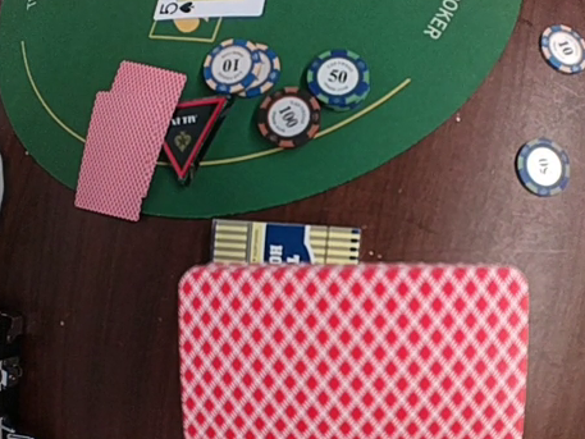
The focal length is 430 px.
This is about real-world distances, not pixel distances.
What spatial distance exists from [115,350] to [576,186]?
34.9cm

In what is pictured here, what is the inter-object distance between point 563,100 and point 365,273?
0.894 ft

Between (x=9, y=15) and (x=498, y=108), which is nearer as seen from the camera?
(x=498, y=108)

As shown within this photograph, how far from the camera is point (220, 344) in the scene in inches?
2.94

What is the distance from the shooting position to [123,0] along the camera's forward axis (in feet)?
1.025

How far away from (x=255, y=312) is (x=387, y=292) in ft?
0.076

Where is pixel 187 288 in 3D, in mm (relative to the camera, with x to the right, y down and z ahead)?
(-20, 12, 77)

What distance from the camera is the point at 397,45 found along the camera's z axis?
27.4cm

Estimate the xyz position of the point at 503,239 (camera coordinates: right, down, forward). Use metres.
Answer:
(0.136, 0.012, 0.255)

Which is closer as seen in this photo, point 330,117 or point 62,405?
point 330,117

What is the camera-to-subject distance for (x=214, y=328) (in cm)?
7.5

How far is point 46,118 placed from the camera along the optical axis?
31.5cm

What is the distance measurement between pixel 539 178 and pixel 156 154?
257 millimetres

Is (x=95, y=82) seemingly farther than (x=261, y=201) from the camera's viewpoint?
Yes

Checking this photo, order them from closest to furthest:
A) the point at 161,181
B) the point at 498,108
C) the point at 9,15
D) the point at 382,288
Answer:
the point at 382,288 → the point at 498,108 → the point at 161,181 → the point at 9,15

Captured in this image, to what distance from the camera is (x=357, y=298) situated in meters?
0.071

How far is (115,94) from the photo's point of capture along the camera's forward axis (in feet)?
0.964

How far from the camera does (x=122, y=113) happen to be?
0.958 ft

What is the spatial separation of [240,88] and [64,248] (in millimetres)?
179

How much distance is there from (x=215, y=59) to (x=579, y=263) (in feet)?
0.930

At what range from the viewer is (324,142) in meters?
0.276

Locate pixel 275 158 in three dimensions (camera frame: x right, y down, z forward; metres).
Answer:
(-0.011, -0.040, 0.280)

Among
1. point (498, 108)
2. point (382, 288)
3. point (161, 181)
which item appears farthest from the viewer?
point (161, 181)
